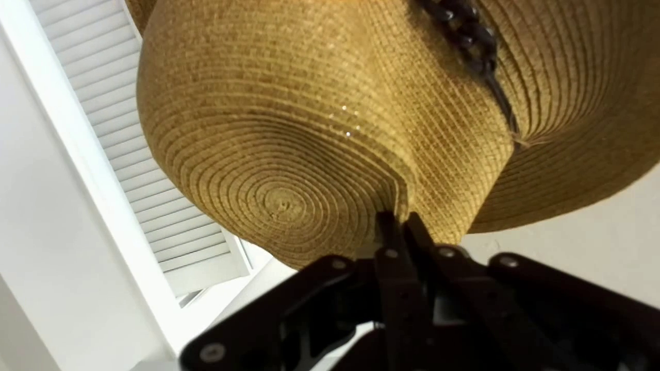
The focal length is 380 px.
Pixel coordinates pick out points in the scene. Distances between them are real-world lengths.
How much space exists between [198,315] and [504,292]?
118.5 cm

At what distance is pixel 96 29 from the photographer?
0.910m

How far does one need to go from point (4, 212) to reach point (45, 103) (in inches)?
10.01

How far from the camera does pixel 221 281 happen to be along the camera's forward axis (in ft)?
3.670

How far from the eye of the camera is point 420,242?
0.137m

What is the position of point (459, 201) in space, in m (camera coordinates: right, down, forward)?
(0.062, 0.007, 0.183)

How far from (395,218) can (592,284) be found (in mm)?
70

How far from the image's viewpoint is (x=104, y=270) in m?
0.929

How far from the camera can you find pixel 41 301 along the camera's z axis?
31.43 inches

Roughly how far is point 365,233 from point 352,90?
0.068 meters

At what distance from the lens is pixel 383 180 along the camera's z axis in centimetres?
15.3

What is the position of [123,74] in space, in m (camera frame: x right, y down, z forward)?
(-0.505, -0.272, 0.916)

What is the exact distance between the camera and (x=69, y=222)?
2.858 feet

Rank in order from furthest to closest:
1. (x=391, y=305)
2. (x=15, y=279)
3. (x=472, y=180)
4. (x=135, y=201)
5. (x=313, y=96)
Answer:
(x=135, y=201) > (x=15, y=279) > (x=472, y=180) > (x=313, y=96) > (x=391, y=305)

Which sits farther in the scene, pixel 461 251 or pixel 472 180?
pixel 472 180

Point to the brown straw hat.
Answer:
(289, 155)

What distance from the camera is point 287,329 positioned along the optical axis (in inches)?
3.75

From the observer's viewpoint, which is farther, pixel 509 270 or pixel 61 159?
pixel 61 159
